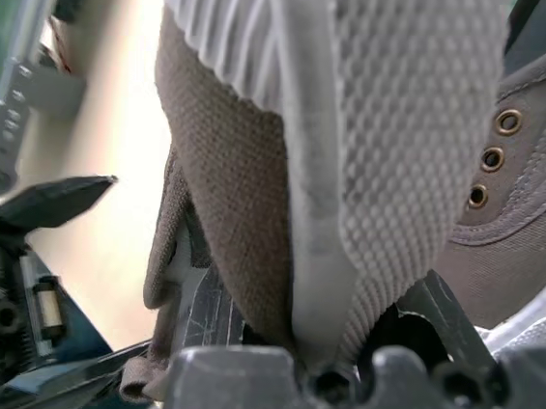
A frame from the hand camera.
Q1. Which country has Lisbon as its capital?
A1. Portugal

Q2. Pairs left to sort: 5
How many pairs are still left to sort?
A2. There are 5 pairs left to sort.

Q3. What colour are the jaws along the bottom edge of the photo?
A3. They are dark grey to black.

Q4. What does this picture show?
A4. A close-up of textured fabric and mesh material at a gripper's jaws, with part of a laceless shoe-like item on the right and dark mechanical parts on the left.

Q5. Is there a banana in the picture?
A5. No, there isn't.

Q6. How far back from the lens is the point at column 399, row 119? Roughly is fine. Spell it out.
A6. Five centimetres.

